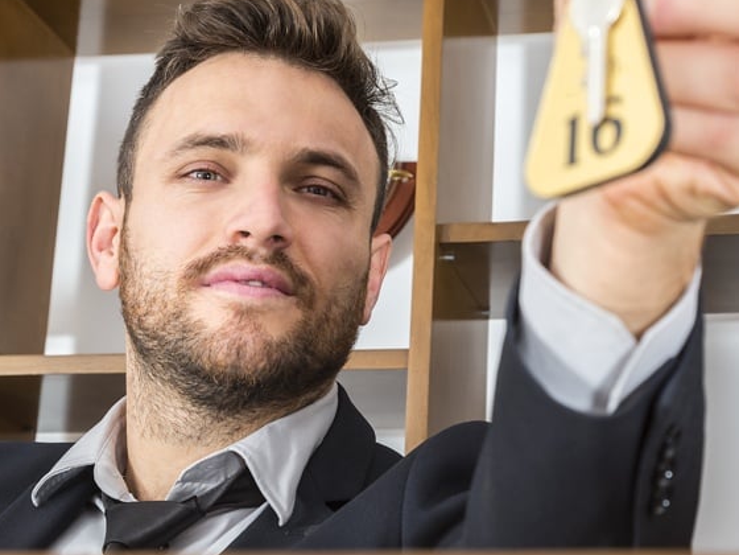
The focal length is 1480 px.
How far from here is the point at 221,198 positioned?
1.88 meters

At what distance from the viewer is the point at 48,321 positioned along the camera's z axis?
2784 mm

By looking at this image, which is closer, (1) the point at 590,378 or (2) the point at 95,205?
(1) the point at 590,378

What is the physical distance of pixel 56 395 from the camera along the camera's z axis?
8.36ft

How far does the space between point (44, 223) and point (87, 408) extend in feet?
1.23

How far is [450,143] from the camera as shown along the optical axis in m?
2.35

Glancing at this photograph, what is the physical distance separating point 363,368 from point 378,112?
39 centimetres

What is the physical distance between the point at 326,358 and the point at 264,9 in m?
0.54

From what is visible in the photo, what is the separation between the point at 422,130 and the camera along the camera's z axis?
2284 millimetres

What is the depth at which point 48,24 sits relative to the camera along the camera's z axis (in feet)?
9.20

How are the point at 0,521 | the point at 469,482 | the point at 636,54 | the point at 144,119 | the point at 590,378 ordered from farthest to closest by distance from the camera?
the point at 144,119, the point at 0,521, the point at 469,482, the point at 590,378, the point at 636,54

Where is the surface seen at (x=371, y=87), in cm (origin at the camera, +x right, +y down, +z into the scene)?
(0, -27, 214)

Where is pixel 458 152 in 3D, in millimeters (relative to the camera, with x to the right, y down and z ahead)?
(145, -203, 2396)

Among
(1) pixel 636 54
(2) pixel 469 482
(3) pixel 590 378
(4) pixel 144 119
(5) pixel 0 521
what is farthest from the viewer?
(4) pixel 144 119

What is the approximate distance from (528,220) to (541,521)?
155 cm

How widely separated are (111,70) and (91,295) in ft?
1.48

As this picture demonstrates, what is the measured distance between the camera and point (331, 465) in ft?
5.77

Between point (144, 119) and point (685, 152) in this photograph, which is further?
point (144, 119)

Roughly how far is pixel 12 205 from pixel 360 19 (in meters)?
0.71

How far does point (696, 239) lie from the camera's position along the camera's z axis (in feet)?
3.24

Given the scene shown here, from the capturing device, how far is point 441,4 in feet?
7.71

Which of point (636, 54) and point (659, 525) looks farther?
point (659, 525)

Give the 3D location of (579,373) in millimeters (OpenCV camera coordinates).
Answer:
(143, 65, 1003)
